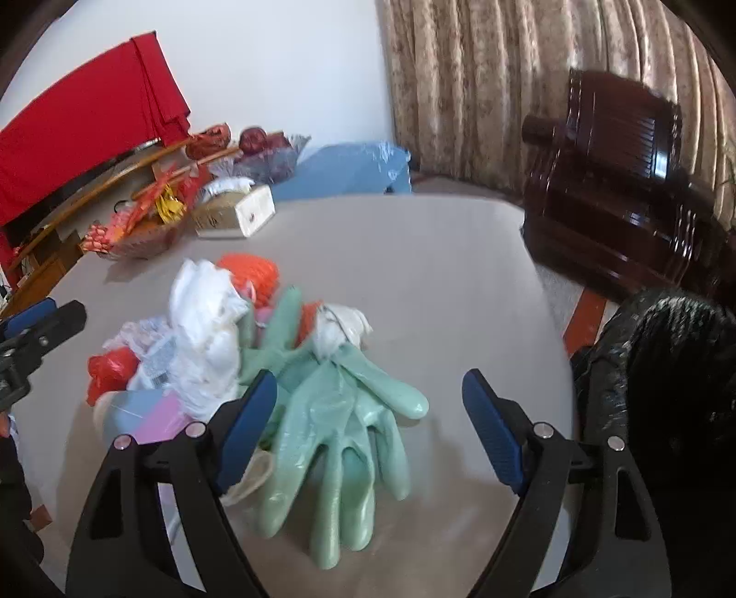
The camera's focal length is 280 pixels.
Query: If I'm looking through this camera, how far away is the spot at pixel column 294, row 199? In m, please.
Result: about 0.492 metres
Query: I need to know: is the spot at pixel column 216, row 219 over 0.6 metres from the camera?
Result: no
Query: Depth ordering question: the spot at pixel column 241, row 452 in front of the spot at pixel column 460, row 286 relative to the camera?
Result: yes
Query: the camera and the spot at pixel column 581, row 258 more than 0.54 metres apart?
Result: yes
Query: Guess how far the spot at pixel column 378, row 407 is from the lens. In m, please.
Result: about 0.147 metres
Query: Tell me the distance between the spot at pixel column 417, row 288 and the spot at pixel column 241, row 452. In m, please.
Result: about 0.206 metres
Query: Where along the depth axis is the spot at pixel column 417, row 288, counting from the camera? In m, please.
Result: about 0.252 metres
